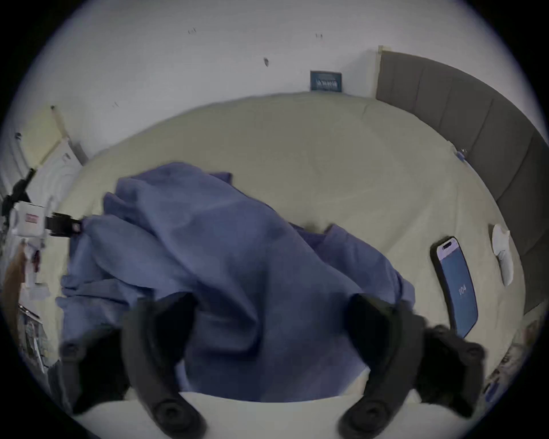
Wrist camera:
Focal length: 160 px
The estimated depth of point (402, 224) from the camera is 17.3 centimetres.
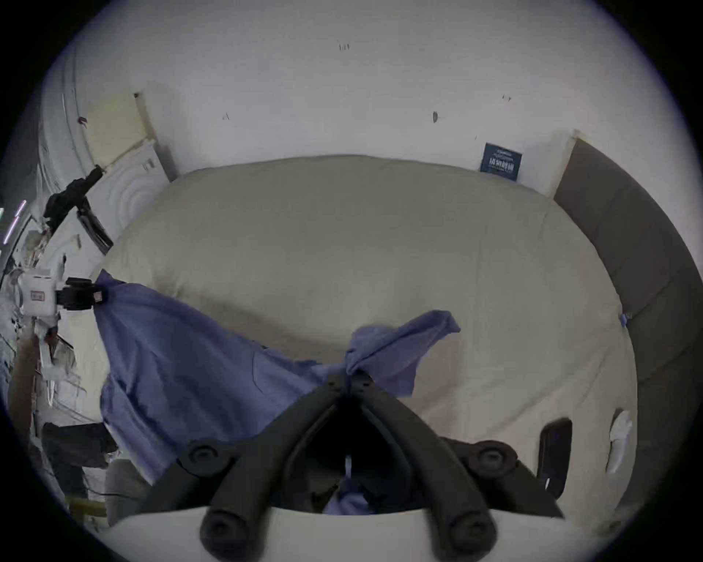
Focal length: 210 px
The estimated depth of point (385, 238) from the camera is 41.3 centimetres.
